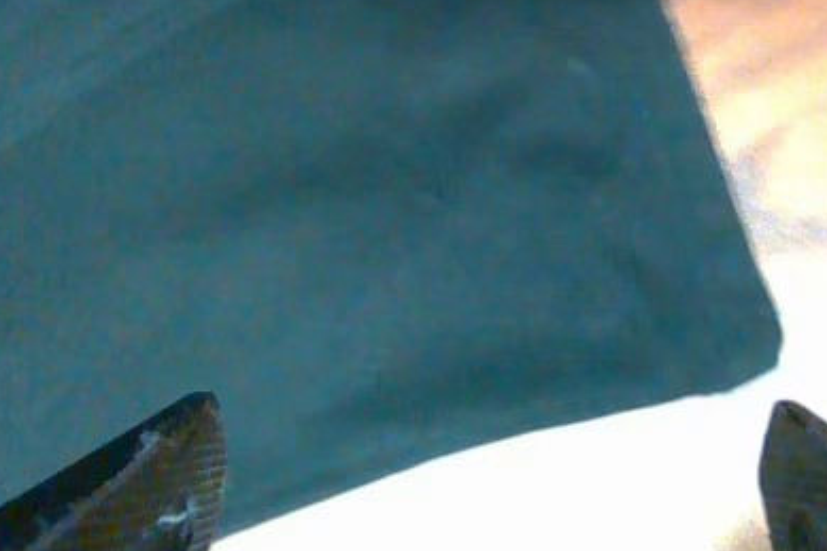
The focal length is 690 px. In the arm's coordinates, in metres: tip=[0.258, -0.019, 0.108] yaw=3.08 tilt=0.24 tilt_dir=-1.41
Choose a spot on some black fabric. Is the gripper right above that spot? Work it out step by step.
Black fabric: at (266, 143)
Spot straight below the gripper: (516, 239)
Gap right in the image ~ -0.075 m
Gap up in the image ~ 0.029 m
Image right, in the arm's axes = (cos(yaw), sin(yaw)) = (cos(3.08), sin(3.08)) = (-0.998, 0.062)
Image up, in the arm's axes = (-sin(yaw), cos(yaw)) = (-0.062, -0.998)
Move = gap right * image right + gap up * image up = -0.075 * (-0.998, 0.062) + 0.029 * (-0.062, -0.998) = (0.073, -0.034) m
New position = tip + move = (0.258, -0.019) + (0.073, -0.034) = (0.331, -0.053) m
Length of the move = sqrt(0.073**2 + (-0.034)**2) = 0.081 m
Lined up (within 0.02 m)? 0.081 >= 0.02, so no
